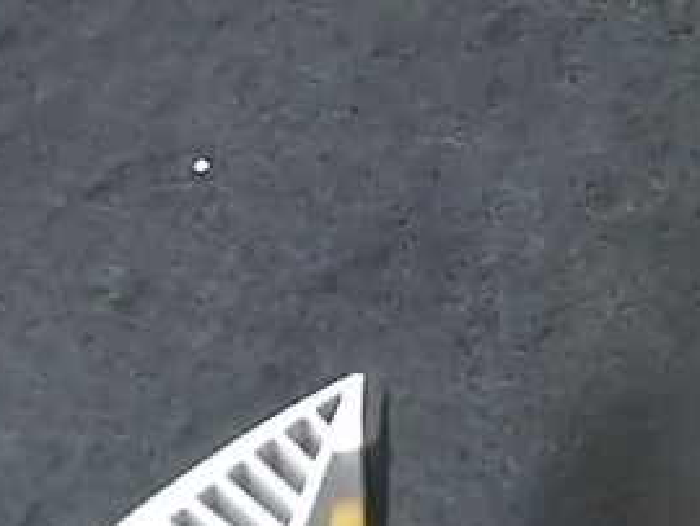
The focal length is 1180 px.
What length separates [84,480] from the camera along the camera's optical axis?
174mm

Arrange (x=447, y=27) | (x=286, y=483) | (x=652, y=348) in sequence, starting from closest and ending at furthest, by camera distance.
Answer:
(x=286, y=483), (x=652, y=348), (x=447, y=27)

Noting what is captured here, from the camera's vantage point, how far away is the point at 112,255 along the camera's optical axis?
0.602 feet

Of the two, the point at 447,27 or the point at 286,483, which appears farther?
the point at 447,27

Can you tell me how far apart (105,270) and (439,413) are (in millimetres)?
56

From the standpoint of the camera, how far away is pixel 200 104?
18.8 centimetres

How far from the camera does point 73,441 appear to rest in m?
0.176

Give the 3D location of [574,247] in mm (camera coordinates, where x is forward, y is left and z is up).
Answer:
(169, -32, 2)

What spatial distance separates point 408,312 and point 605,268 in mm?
29

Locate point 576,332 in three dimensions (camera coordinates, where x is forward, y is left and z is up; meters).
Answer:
(0.165, -0.032, -0.010)

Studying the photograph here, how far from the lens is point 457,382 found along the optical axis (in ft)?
0.547

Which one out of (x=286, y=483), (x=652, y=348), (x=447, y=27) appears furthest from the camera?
(x=447, y=27)

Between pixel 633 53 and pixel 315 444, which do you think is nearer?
pixel 315 444

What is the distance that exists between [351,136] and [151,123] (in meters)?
0.033

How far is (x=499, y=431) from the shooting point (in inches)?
6.44

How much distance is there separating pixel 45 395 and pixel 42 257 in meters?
0.021

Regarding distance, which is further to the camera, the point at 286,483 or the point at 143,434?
the point at 143,434

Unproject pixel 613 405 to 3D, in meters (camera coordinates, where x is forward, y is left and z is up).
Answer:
(0.161, -0.036, -0.020)

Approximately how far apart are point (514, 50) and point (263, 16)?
41 millimetres

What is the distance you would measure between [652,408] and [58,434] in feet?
0.280

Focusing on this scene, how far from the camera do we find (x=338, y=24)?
18.7cm

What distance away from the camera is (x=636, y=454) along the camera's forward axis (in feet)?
0.521

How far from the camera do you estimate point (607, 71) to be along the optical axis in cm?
17.6
